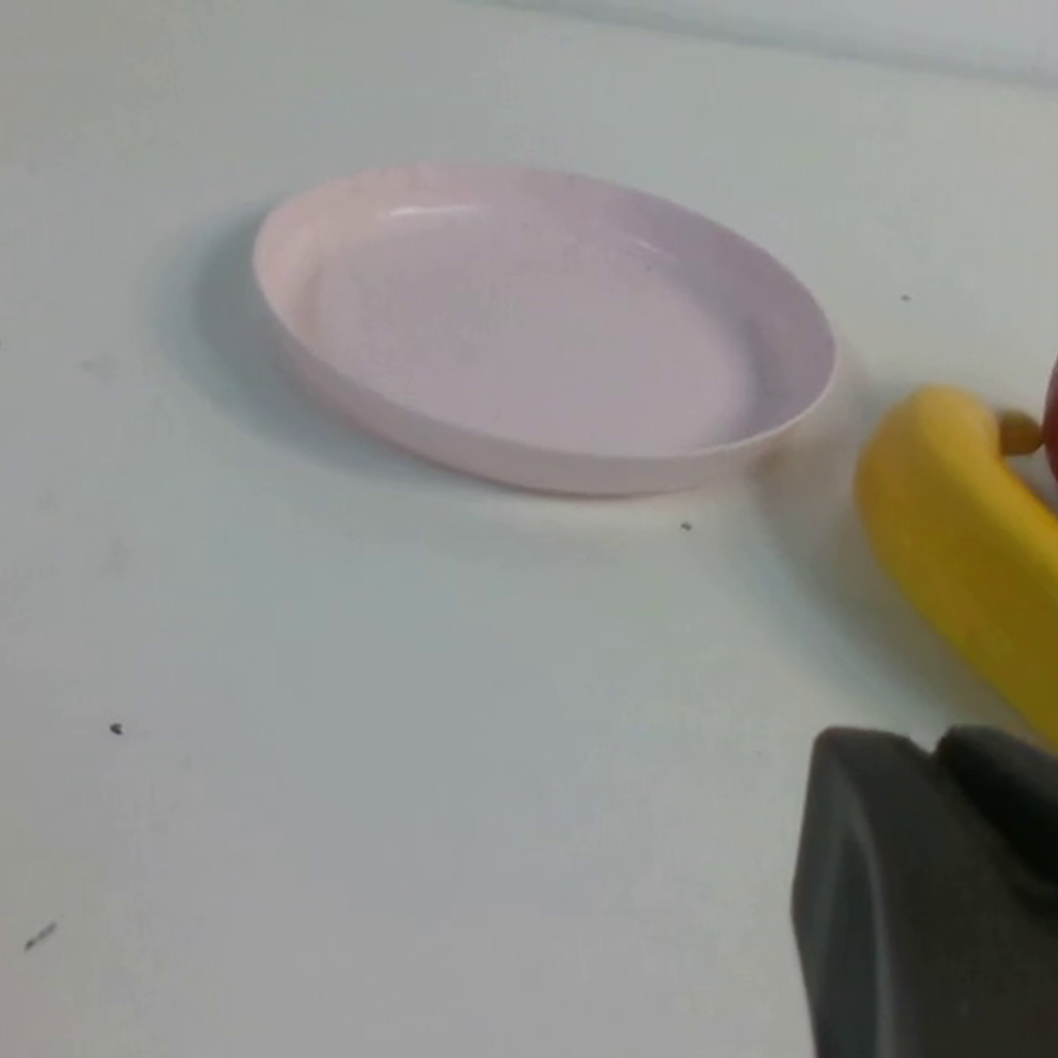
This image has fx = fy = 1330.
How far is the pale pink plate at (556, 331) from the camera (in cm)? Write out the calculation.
Actual span ≈ 17.8 cm
Opposite edges: (255, 258), (819, 399)
Span in pixels = sqrt((819 - 255)^2 + (399 - 258)^2) = 581 px
Distance = focal length * actual span / span in pixels = 1330 * 17.8 / 581 = 40.7 cm
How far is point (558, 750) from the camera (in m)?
0.295
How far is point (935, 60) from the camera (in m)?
0.704
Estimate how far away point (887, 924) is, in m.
0.080
